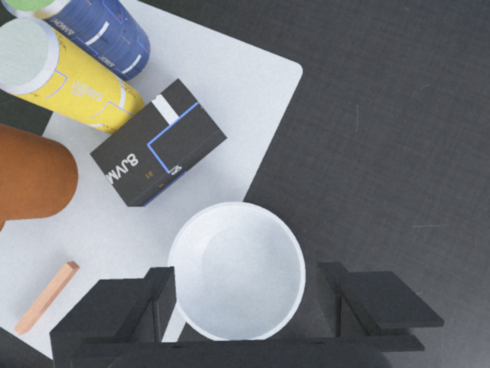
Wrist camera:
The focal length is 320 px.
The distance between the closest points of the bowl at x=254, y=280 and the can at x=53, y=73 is 114 mm.
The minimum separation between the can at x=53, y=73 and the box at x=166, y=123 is 4 mm.
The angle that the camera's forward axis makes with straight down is 9 degrees.
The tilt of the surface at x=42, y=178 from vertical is 1 degree.
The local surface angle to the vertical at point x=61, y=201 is 1 degree.
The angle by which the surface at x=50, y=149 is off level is 88 degrees.
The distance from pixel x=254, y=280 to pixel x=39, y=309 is 221 mm.
